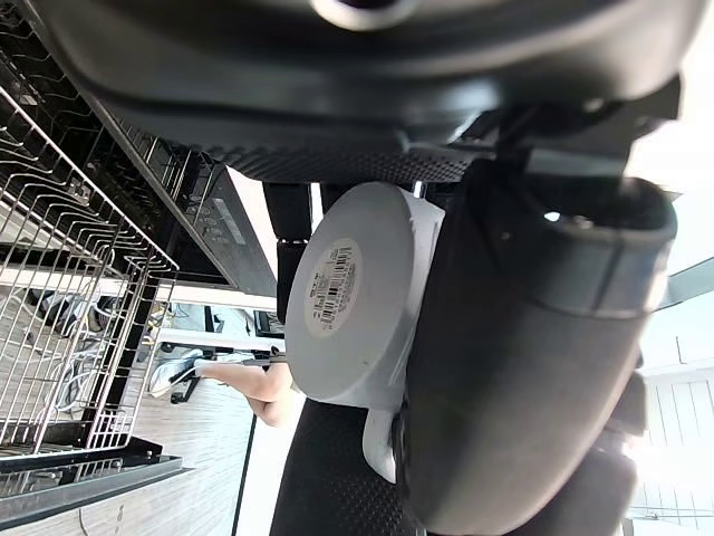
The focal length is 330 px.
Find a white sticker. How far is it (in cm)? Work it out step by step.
Location: (333, 287)
Edge pixels: (317, 336), (349, 239)
Apparent size = sqrt((349 - 317)^2 + (336 - 239)^2) = 102 px
Actual size: about 2.8 cm
Distance from the camera = focal length * actual size / apparent size = 330 * 2.8 / 102 = 9.1 cm
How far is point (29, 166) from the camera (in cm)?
38.3
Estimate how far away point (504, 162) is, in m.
0.049
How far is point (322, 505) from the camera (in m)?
0.090
